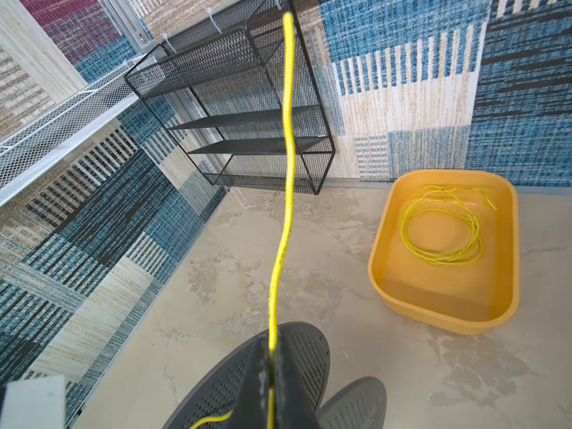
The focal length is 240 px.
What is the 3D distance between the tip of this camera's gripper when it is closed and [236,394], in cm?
10.3

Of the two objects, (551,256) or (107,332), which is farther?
(107,332)

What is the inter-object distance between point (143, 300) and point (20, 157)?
0.400 metres

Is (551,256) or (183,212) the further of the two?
(183,212)

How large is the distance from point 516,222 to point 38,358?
33.57 inches

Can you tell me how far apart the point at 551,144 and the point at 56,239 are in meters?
0.898

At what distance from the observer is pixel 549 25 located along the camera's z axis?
0.316 m

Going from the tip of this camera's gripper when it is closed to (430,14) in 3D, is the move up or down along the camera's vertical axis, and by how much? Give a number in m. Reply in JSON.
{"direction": "up", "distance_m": 0.312}

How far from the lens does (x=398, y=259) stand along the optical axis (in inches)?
16.90

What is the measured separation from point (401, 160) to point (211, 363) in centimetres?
53.2

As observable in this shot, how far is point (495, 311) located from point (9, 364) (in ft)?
2.651

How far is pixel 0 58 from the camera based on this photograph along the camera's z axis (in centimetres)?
37.8

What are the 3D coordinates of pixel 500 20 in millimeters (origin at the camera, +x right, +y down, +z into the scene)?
(276, -235, 328)

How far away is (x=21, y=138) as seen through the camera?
1.267 feet

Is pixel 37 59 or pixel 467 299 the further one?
pixel 37 59

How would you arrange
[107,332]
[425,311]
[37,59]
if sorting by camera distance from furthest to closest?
[107,332] → [37,59] → [425,311]

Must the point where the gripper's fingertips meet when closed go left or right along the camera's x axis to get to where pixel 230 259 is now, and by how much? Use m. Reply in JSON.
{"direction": "left", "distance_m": 0.128}

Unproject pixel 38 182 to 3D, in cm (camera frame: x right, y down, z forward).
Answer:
(-47.5, -5.8, 43.3)

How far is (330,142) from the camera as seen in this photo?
52.6 cm

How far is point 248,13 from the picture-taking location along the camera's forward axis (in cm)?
38.6

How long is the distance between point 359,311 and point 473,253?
0.640ft

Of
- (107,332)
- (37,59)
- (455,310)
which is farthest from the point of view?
(107,332)

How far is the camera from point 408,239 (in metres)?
0.443

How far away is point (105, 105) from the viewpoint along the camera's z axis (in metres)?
0.474

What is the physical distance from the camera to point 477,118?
0.419 meters

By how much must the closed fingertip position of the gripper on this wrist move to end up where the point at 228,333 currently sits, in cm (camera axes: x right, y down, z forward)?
(-10.4, 16.3, 36.4)

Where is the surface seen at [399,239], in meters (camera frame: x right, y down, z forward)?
(0.202, 0.042, 0.450)
